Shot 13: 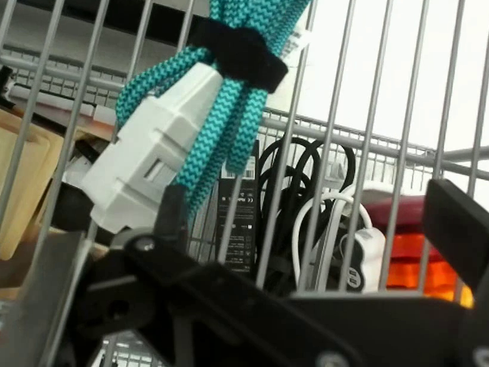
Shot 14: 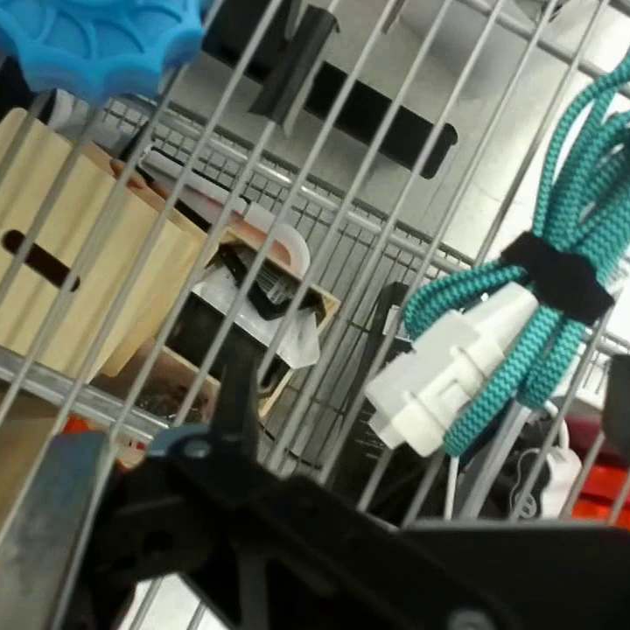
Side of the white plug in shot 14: right.
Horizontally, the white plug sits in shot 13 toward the left.
